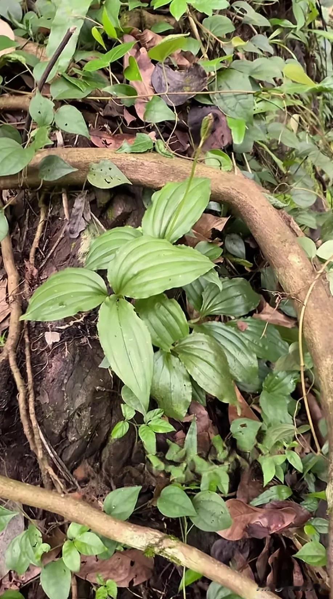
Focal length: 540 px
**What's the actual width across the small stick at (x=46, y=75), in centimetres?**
0.7

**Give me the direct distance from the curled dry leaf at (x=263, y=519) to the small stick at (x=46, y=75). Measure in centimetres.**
54.1

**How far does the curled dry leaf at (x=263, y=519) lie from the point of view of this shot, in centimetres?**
58.2

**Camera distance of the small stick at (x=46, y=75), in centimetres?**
60.8

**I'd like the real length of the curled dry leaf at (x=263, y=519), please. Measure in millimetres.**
100

